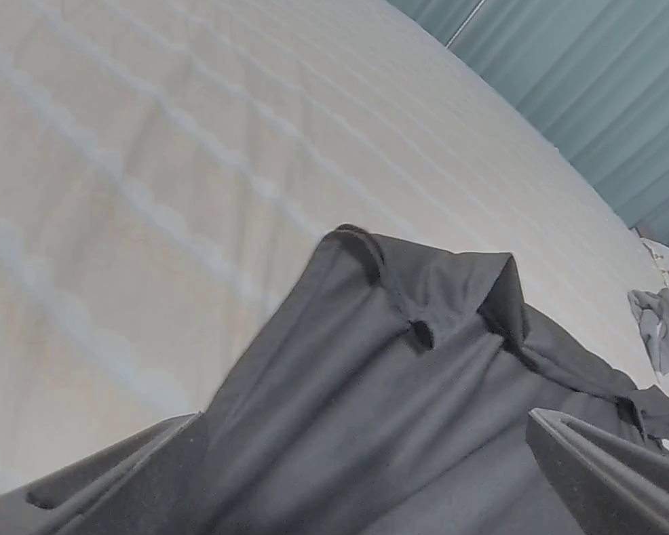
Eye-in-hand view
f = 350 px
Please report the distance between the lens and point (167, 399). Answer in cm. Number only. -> 15.1
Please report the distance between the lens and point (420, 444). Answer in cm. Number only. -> 18.7
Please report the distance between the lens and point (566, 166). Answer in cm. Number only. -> 103.2
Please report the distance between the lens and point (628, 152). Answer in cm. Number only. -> 123.1
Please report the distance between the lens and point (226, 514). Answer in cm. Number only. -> 13.0
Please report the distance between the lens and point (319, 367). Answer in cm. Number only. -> 18.8
